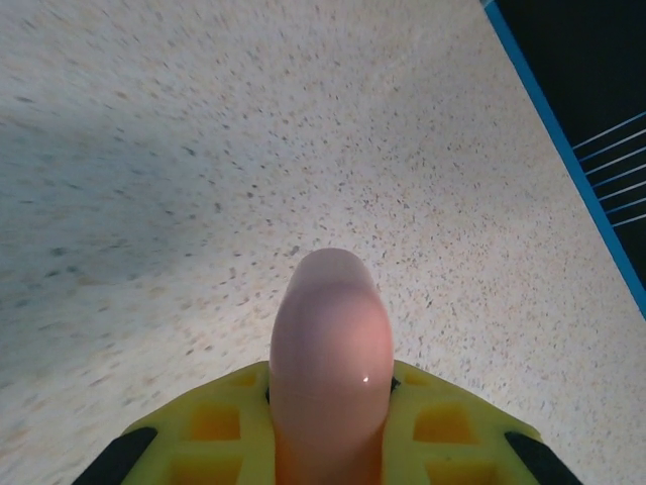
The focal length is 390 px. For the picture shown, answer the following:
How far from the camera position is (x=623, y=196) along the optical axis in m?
0.476

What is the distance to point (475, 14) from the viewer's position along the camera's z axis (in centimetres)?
46.1

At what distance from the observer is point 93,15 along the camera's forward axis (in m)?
0.198

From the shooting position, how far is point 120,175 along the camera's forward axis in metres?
0.179

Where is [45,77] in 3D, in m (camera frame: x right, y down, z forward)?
(-0.125, -0.074, 0.175)

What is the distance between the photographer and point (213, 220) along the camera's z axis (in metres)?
0.197

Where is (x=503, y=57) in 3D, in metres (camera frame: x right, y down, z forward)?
(0.214, -0.219, 0.463)

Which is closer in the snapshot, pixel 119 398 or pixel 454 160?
pixel 119 398

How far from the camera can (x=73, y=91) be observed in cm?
18.0

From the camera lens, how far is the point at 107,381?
15.1cm

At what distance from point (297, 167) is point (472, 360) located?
17.3 centimetres

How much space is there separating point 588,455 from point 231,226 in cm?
31.8

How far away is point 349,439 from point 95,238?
14.8 centimetres

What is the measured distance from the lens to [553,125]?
19.56 inches

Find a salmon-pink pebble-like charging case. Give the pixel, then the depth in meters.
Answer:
[330,348], 0.060 meters

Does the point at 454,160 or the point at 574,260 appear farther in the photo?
the point at 574,260

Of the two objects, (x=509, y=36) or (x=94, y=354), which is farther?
(x=509, y=36)

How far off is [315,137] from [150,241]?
0.411ft
